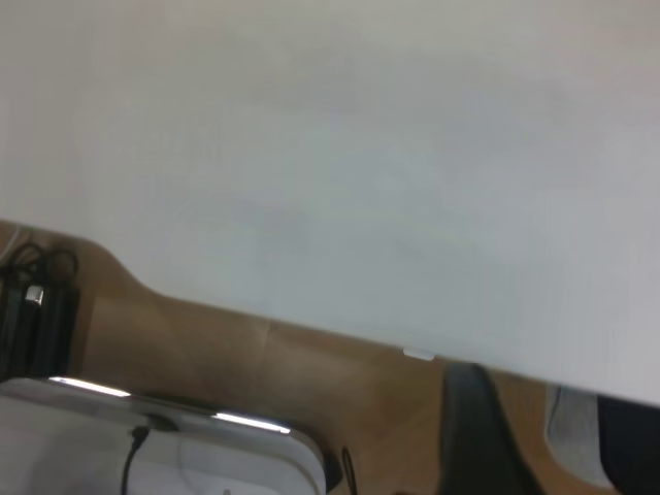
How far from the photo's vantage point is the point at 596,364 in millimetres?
399

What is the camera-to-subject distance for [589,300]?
40.4 cm

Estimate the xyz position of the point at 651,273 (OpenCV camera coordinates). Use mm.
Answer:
(209, 13, 406)

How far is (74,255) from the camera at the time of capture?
128.7 centimetres

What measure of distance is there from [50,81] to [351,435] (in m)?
0.95

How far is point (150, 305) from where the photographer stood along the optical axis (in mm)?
1269

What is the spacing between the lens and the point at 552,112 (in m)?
0.42

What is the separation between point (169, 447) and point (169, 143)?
421mm

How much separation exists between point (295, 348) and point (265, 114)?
2.864 feet

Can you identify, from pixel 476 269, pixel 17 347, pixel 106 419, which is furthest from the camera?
pixel 17 347

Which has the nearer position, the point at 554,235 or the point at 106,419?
the point at 554,235

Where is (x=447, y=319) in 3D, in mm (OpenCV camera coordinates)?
(79, 43, 404)

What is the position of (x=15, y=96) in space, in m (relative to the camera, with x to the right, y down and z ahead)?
(-0.211, -0.107, 0.433)

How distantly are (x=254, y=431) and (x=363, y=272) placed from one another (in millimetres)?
583

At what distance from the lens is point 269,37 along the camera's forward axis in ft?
1.42

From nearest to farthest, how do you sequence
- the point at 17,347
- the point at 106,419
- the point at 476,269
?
the point at 476,269 < the point at 106,419 < the point at 17,347

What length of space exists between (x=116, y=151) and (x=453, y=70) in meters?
0.23

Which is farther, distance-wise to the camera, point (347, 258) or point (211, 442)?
point (211, 442)

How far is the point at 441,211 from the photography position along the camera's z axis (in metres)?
0.41

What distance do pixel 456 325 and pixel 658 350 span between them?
0.13 metres

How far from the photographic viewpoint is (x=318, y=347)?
1252 millimetres

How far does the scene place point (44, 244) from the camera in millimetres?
1290

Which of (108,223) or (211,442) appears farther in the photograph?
(211,442)
